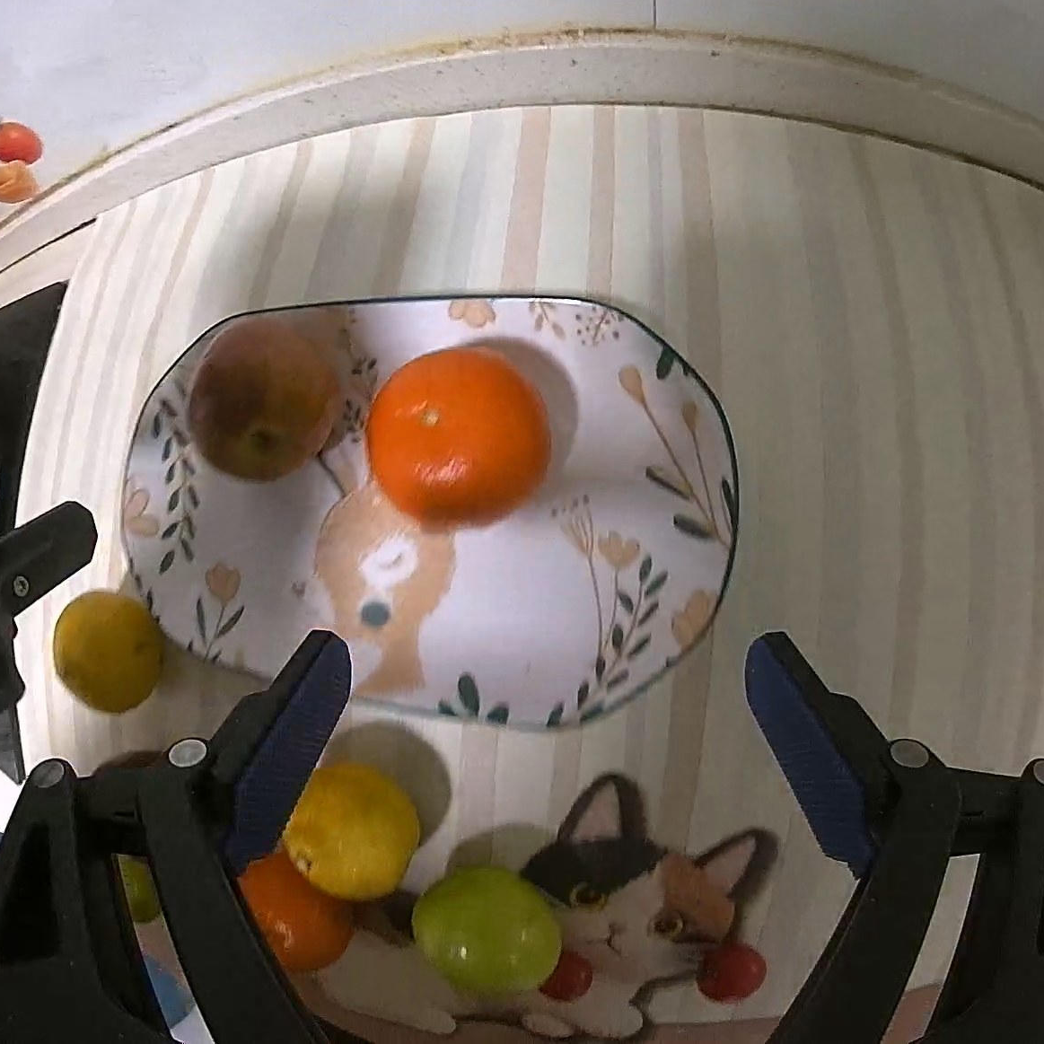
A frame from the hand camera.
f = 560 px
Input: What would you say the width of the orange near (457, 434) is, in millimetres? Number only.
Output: 61
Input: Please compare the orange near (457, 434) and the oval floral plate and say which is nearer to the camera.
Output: orange
